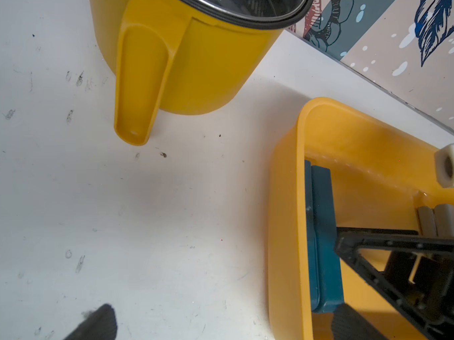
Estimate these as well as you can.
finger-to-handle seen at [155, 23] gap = 0.134 m
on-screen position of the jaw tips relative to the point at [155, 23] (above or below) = below
